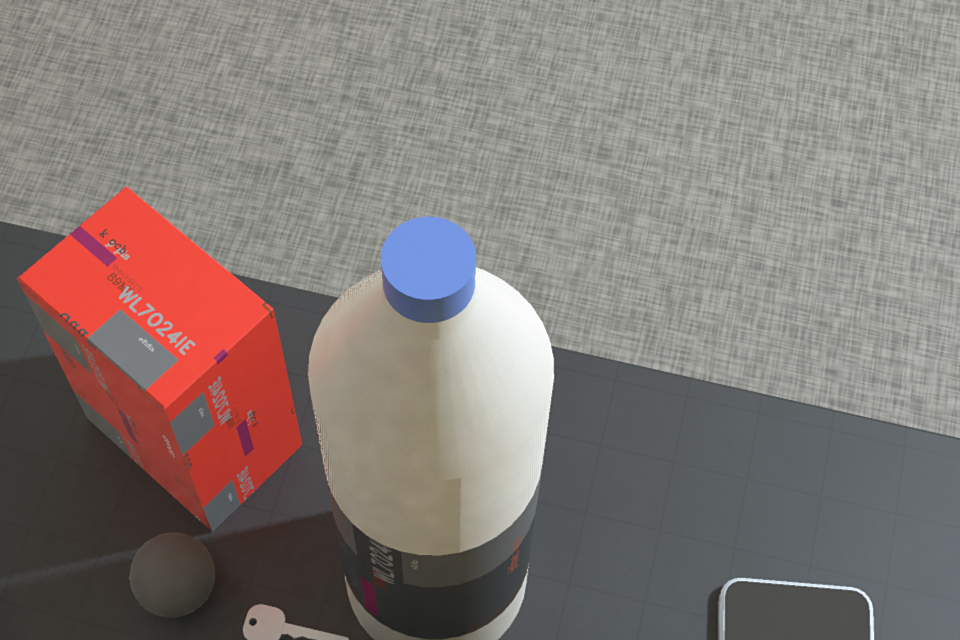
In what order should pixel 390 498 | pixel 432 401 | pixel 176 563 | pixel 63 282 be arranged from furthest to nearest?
1. pixel 176 563
2. pixel 63 282
3. pixel 390 498
4. pixel 432 401

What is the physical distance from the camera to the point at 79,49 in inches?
81.41

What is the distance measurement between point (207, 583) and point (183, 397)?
12.4 cm

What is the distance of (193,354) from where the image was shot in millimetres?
660

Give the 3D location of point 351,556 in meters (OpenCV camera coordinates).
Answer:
(-0.054, 0.100, 0.666)

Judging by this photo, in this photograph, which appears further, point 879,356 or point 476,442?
point 879,356

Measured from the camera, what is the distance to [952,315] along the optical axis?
1.91 metres

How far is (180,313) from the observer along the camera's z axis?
669 mm

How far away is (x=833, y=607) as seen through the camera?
0.76 m

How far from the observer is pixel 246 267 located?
1921 mm

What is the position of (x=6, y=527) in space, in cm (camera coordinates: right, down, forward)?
(-23.4, 10.2, 77.9)

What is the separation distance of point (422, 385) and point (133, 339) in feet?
0.62

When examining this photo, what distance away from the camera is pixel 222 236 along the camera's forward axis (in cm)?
194.1

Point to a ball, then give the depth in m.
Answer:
[172, 575], 0.729 m

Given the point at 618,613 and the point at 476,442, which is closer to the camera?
the point at 476,442

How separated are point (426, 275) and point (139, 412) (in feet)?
0.81

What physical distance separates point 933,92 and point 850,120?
12.2cm

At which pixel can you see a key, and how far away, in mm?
[278,626], 755 mm

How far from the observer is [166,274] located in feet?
2.22
